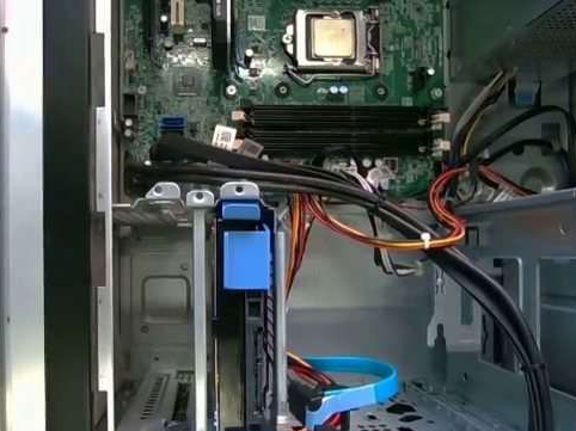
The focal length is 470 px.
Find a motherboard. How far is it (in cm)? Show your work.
Position in the image: (314, 57)
Edge pixels: (123, 79), (443, 79)
Size in pixels = 443 - 123 = 320 px
Actual size: about 24.4 cm
Distance = focal length * actual size / size in pixels = 470 * 24.4 / 320 = 35.8 cm
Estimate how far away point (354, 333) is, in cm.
37.3
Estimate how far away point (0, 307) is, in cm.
36.5
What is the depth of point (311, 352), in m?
0.37
